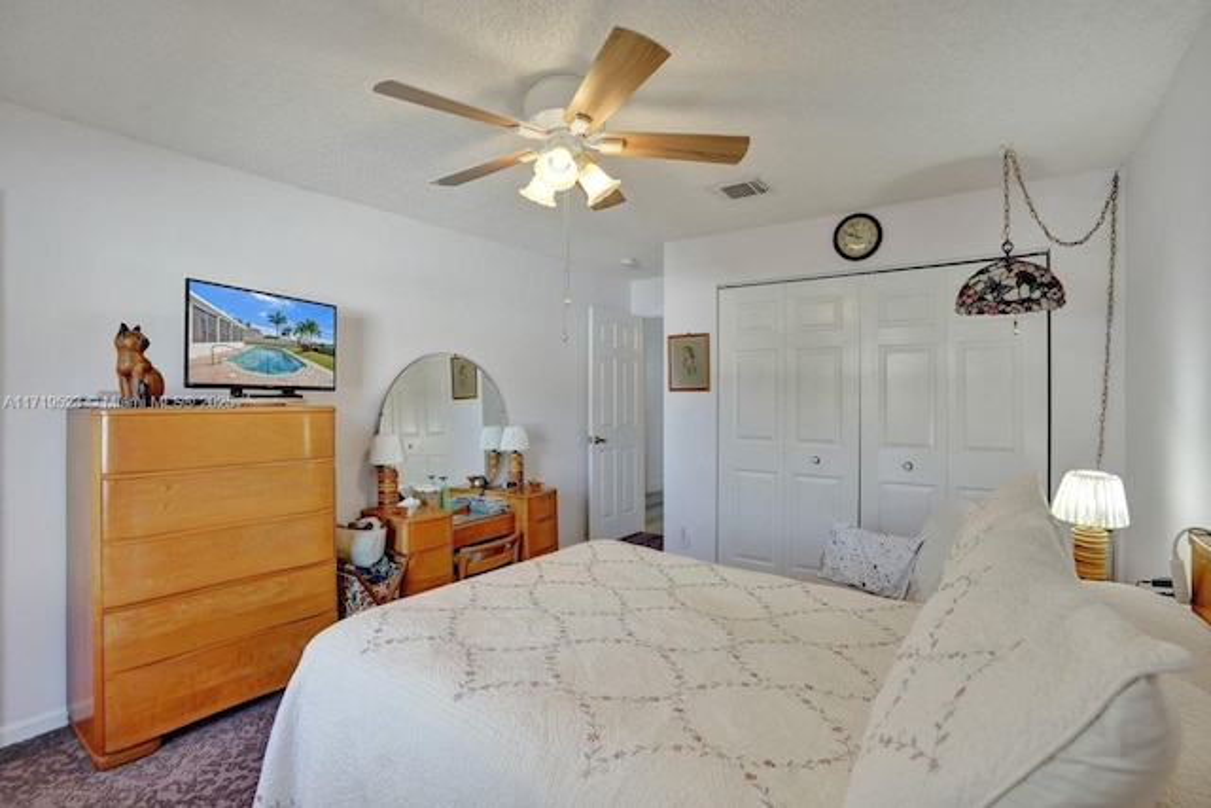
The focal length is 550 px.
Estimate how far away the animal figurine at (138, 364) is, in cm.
213.7
